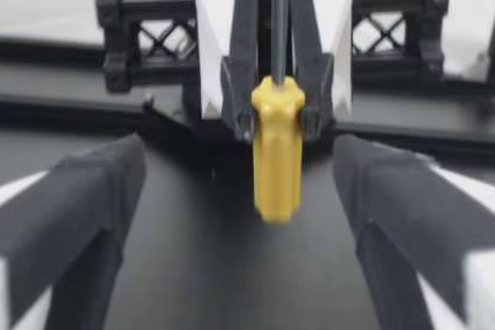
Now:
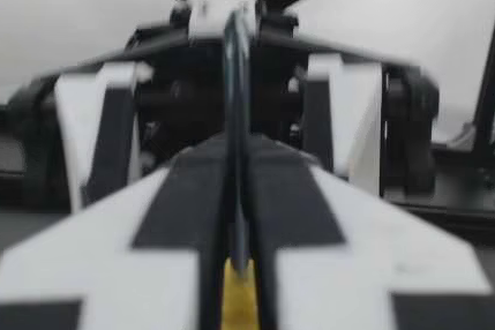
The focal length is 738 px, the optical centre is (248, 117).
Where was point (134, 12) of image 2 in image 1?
out of view
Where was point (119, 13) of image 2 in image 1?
out of view
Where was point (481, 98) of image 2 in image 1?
out of view
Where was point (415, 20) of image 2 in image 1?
out of view
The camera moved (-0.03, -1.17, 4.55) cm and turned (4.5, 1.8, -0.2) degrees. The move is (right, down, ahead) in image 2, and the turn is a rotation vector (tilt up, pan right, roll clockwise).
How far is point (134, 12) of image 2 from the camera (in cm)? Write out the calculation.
In image 1: out of view, so can't triangulate
Estimated depth ≈ 89.7 cm
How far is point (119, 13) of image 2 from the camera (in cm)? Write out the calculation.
In image 1: out of view, so can't triangulate
Estimated depth ≈ 89.3 cm
